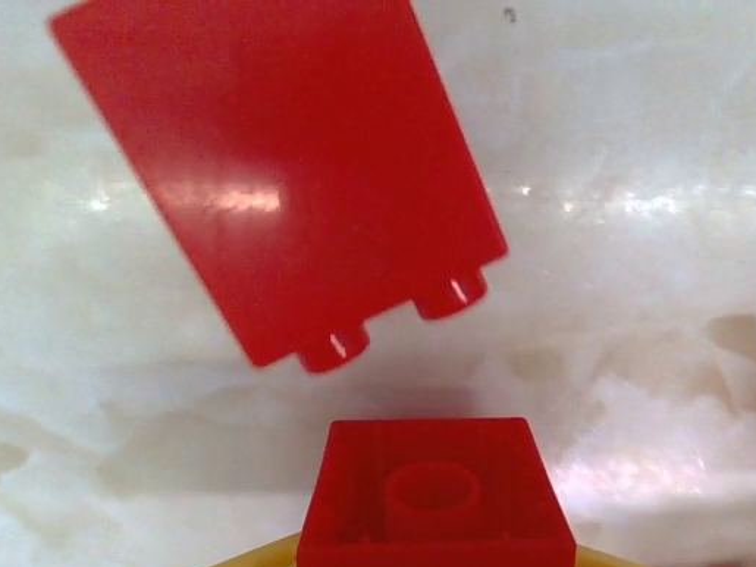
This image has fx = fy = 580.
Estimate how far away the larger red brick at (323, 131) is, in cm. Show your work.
Physical size: about 3.1 cm
Edges: (157, 208), (439, 79)
Size in the image = sqrt((439 - 157)^2 + (208 - 79)^2) = 310 px
Distance from the camera = focal length * physical size / size in the image = 580 * 3.1 / 310 = 5.8 cm
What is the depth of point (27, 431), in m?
0.098
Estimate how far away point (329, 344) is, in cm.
6.7
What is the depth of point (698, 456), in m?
0.112
